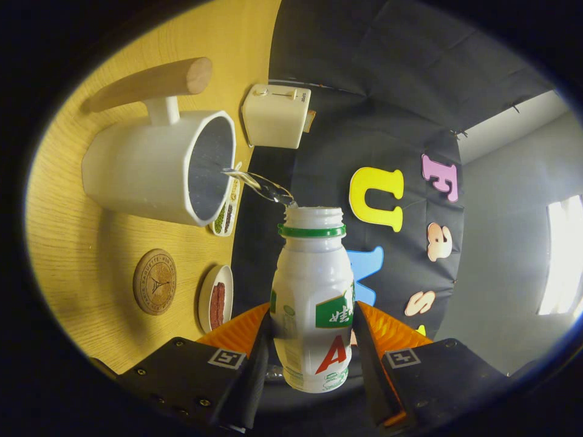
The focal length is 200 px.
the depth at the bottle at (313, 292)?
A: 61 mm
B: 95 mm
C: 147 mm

B

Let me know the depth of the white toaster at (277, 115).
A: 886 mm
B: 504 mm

B

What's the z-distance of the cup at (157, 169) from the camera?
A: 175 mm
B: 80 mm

B

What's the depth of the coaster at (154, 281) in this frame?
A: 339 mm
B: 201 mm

B

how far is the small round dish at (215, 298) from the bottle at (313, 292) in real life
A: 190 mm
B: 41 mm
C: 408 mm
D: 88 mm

C

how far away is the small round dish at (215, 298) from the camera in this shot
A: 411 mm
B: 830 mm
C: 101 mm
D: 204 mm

A

